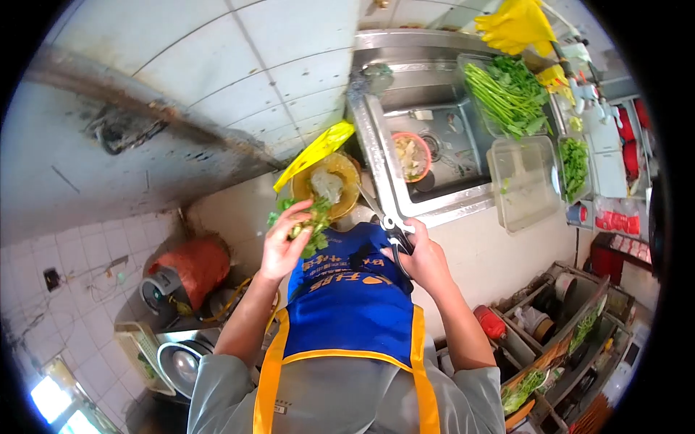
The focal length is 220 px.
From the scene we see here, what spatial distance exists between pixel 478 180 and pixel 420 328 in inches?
27.01

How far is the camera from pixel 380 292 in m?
0.378

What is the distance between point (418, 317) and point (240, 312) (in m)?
0.312

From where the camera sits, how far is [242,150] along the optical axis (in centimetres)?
70.7

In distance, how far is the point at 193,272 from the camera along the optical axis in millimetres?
886

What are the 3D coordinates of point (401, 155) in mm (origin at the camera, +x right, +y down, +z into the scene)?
(239, -233, 662)

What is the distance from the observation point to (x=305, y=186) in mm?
1061

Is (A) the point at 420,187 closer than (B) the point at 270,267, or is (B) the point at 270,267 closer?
(B) the point at 270,267

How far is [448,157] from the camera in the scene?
2.248ft

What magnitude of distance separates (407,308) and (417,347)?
91 millimetres

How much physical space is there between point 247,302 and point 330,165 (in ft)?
2.362

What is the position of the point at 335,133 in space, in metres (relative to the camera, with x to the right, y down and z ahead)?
(0.027, -0.315, 0.701)

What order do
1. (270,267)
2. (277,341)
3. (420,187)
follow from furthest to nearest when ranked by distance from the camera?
(420,187) → (270,267) → (277,341)

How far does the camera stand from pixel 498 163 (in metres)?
0.475

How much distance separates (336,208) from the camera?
0.995 m

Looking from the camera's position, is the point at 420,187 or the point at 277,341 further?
the point at 420,187

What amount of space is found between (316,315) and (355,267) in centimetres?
19.1

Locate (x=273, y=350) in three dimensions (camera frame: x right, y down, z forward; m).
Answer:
(-0.071, 0.162, 0.256)

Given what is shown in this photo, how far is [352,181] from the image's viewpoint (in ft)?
3.112

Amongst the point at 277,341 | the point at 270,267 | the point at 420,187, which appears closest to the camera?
the point at 277,341

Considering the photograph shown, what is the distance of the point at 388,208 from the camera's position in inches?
20.54

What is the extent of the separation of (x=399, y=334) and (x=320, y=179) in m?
0.790
